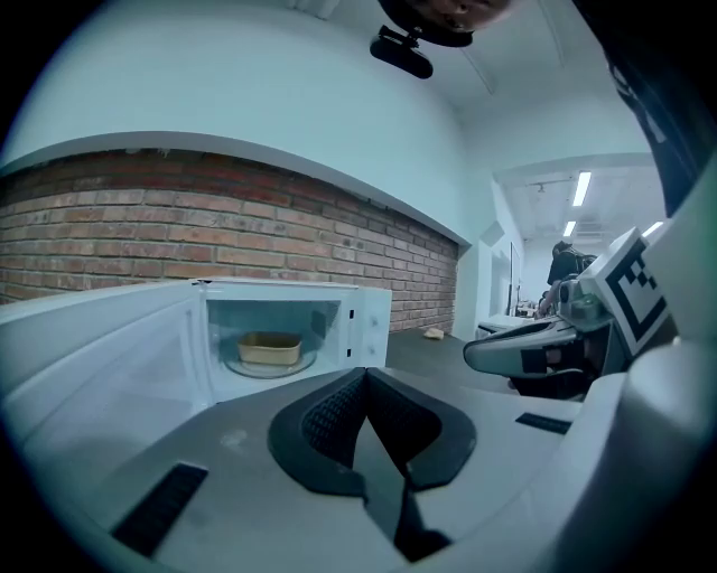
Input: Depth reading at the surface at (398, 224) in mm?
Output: 900mm
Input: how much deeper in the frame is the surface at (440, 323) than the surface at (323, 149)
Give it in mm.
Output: 741mm
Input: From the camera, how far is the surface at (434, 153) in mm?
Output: 898mm
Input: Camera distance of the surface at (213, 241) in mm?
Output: 428mm
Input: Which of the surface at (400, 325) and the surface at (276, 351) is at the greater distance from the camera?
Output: The surface at (400, 325)
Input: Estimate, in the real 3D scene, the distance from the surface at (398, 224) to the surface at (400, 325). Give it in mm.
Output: 573mm
